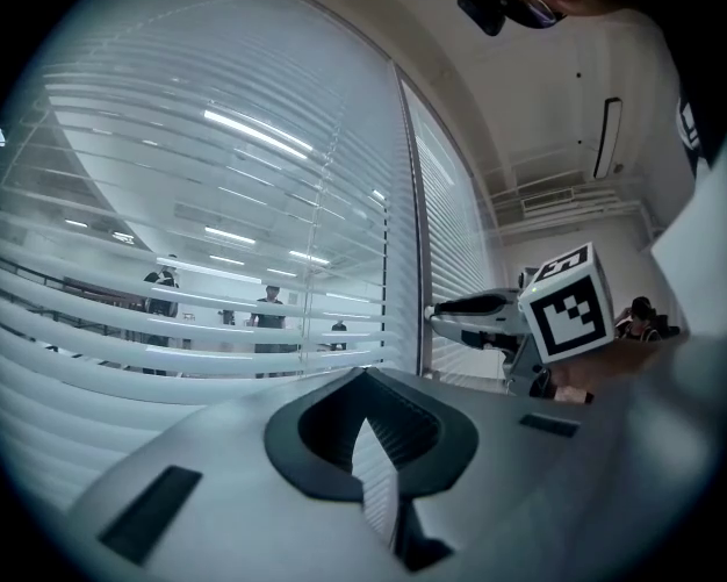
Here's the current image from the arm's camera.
* **the surface at (386, 392) to the surface at (516, 302) dist:** 17.8cm
* **estimated depth of the surface at (315, 134):** 16.5cm
* **the surface at (345, 389) distance from the surface at (337, 159):** 24.1cm
* **the surface at (345, 389) range from camera:** 8.5cm
* **distance the surface at (409, 394) to the surface at (505, 221):** 344.7cm
* **farther from camera (the surface at (516, 302) vs the surface at (505, 221)):** the surface at (505, 221)
